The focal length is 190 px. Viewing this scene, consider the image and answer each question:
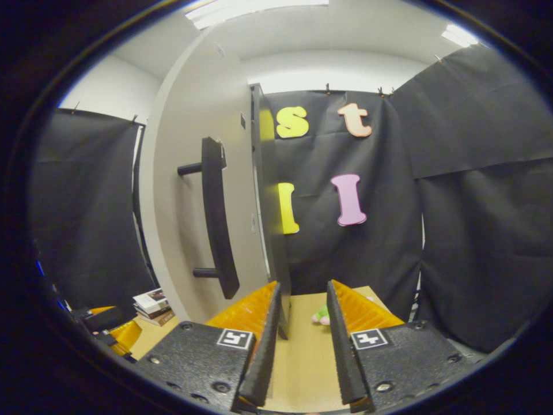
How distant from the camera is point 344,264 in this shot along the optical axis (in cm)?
95.3

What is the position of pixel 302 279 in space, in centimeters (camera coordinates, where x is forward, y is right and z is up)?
(99.5, 14.0, -47.6)

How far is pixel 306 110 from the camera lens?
1.022 m

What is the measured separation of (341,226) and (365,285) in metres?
0.457

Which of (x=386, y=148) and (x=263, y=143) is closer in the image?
(x=263, y=143)

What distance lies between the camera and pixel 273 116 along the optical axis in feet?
3.480

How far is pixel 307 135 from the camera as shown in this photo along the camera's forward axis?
3.345ft

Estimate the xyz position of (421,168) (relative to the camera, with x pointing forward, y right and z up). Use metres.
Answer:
(0.777, 0.800, 0.264)

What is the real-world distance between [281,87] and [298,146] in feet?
1.880

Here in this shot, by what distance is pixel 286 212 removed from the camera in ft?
3.336

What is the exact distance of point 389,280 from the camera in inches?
35.04

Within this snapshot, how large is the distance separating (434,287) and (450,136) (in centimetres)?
95.9

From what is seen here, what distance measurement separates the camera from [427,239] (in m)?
0.792

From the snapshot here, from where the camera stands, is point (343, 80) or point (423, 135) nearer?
point (423, 135)

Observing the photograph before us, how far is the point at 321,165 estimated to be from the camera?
996 mm

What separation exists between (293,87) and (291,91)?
0.167 ft
